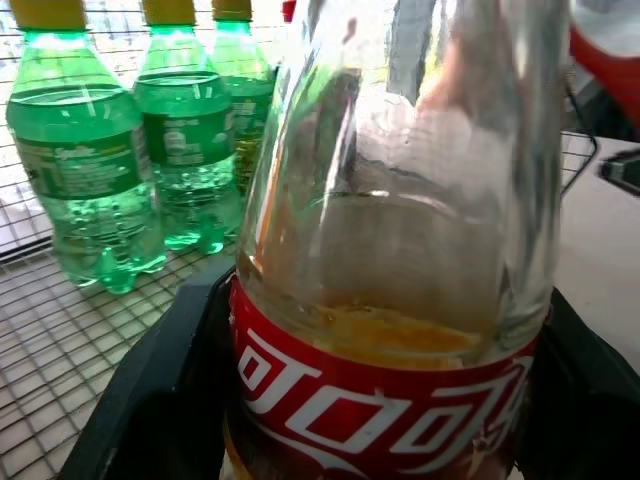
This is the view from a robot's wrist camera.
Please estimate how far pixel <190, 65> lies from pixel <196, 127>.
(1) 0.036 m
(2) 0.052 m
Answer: 1
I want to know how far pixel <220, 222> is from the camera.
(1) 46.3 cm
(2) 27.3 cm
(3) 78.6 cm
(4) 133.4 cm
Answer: 2
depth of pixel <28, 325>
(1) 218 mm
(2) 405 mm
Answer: 1
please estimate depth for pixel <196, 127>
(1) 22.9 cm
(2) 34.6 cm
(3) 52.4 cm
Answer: 1
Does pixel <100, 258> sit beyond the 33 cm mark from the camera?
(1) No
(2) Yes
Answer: 1
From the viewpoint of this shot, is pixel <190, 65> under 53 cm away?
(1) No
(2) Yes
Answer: 2
